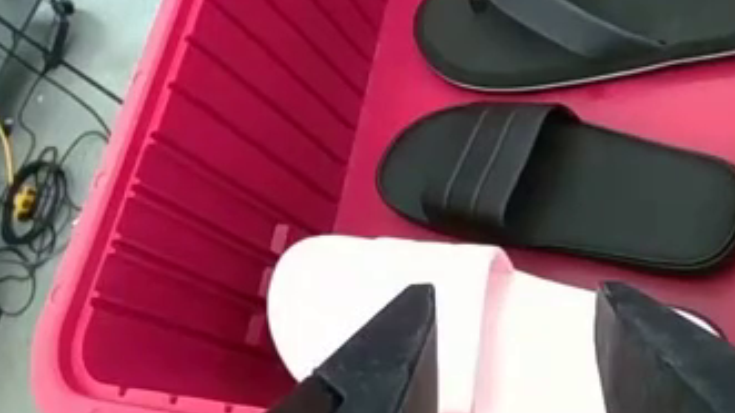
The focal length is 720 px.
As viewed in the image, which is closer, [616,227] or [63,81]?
[616,227]

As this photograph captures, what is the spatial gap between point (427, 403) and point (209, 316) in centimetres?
39.7

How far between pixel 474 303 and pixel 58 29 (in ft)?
8.509

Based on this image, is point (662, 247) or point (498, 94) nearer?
point (662, 247)

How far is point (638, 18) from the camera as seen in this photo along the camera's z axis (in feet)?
1.634

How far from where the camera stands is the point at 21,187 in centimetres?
238.5

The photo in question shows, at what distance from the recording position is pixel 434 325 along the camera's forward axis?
94 millimetres

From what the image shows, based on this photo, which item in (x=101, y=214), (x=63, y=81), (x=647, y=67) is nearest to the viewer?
(x=101, y=214)

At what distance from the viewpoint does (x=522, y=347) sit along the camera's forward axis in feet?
1.240

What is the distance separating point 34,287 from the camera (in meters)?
2.218

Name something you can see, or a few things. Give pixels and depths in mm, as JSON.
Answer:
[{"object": "pink slide", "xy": [334, 294], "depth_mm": 401}]

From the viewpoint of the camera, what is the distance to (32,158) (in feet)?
8.062

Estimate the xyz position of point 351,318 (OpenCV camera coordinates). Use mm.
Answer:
(-7, 60, 391)

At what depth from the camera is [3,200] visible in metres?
2.436

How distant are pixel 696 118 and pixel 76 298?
1.293ft

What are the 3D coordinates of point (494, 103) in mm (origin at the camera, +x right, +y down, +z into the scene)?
(90, -73, 502)

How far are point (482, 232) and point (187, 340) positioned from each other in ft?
0.648

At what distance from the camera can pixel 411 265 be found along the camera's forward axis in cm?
39.2
